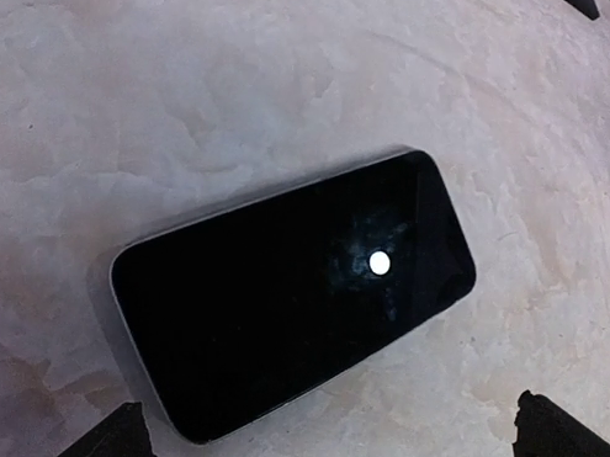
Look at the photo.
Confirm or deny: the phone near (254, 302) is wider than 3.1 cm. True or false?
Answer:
True.
